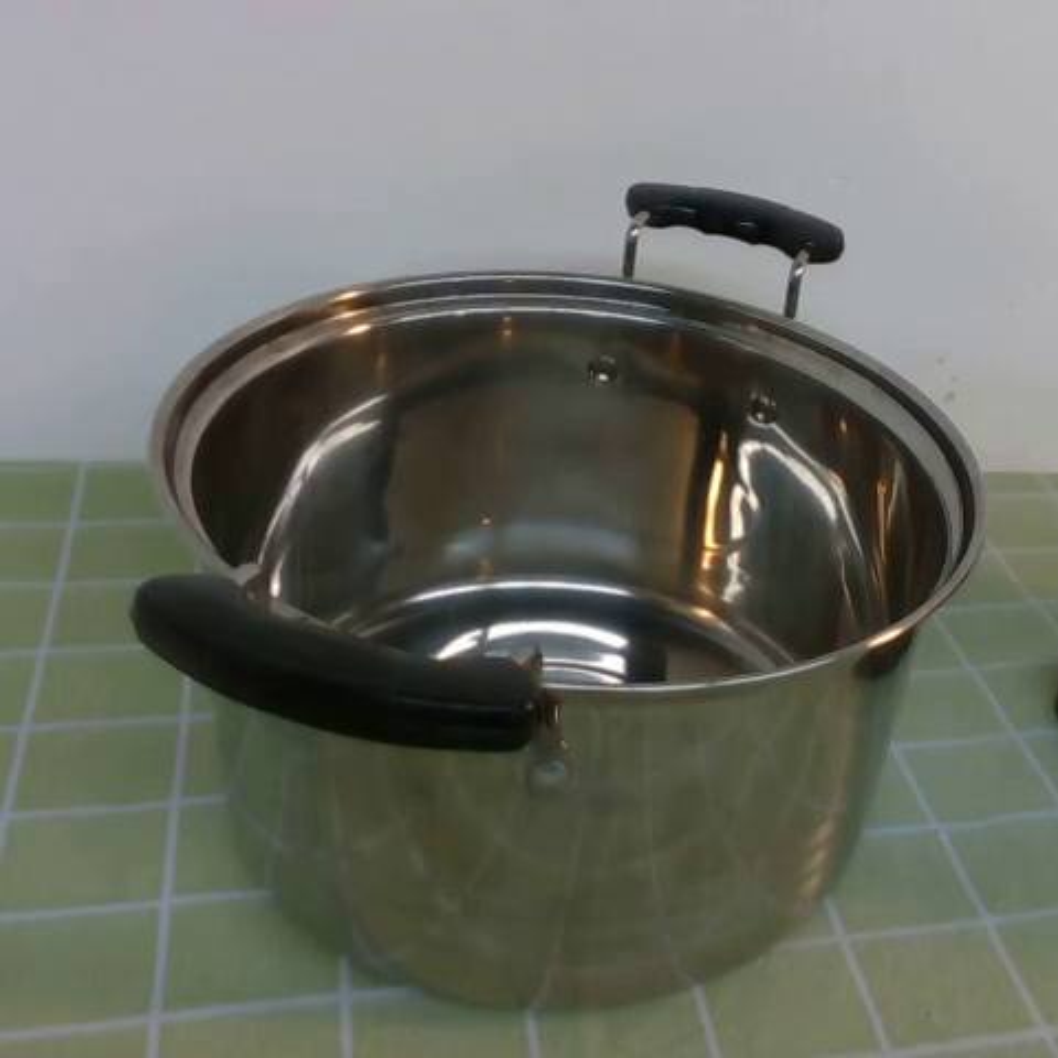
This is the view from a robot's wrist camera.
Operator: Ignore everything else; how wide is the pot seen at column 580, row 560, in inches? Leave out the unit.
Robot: 9.4
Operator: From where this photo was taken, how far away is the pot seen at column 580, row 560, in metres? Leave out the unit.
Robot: 0.531
